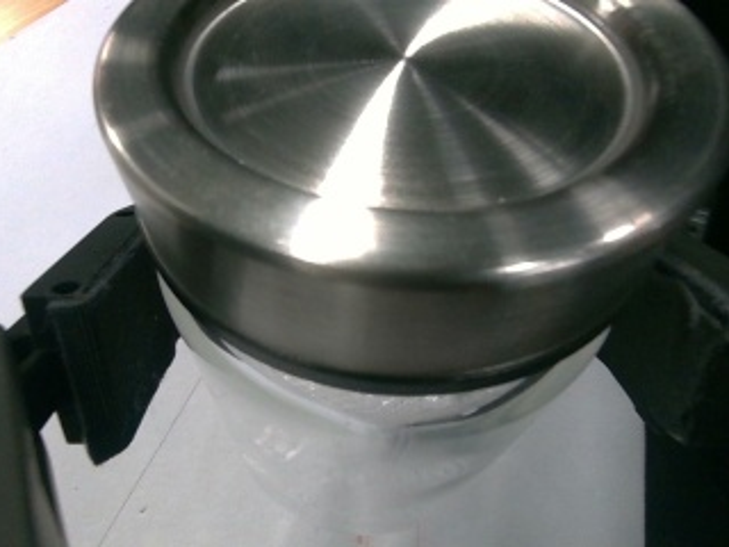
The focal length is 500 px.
Between the spot at 301,365 and the spot at 74,229, the lens is nearest to the spot at 301,365.
Of the lid at 411,147 and the spot at 23,162, the lower depth value goes to the lid at 411,147.
The difference in camera distance, the spot at 160,292 minus the spot at 333,117, is 0.025 meters.
The real-world distance between the spot at 74,229 and the lid at 411,147 is approximately 0.280 meters.
Relative to the camera, the spot at 265,126 sits at a depth of 0.063 meters.
The estimated depth of the spot at 281,160 from the camera is 0.061 meters.
